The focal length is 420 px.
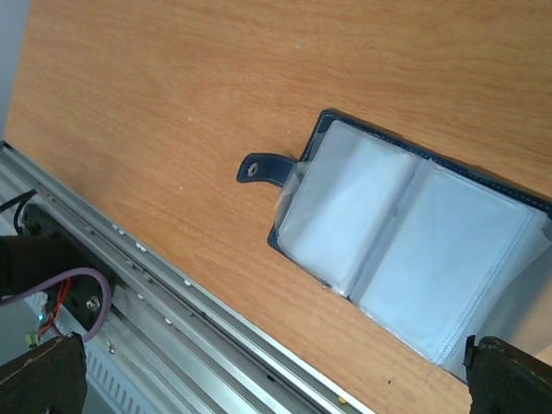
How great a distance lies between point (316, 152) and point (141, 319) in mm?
237

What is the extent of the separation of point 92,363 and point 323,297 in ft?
0.948

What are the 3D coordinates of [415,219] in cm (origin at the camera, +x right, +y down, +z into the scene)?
(7.7, 0.7, 23.0)

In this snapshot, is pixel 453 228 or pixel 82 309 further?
pixel 82 309

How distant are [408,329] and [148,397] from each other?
0.851 feet

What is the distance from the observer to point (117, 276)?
411mm

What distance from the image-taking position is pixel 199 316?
1.160ft

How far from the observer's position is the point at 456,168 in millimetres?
224

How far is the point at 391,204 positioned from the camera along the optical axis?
9.44 inches

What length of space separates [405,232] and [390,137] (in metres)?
0.059

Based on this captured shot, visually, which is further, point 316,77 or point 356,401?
point 316,77

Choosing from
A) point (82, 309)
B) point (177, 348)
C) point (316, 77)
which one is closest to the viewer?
point (316, 77)

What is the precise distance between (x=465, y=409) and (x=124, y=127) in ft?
1.207

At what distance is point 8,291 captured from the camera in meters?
0.388

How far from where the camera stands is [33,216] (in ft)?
1.622

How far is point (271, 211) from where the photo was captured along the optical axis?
0.995ft

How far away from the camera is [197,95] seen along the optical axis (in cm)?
35.1

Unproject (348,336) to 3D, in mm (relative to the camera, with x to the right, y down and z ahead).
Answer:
(46, 83, 264)

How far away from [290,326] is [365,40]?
7.76 inches

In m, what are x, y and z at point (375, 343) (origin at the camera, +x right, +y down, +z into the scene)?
(0.061, 0.084, 0.254)

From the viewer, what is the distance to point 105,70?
0.434 metres

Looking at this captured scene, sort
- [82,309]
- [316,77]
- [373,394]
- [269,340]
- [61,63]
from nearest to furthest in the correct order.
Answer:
[373,394] → [316,77] → [269,340] → [82,309] → [61,63]

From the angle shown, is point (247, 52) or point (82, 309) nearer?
point (247, 52)
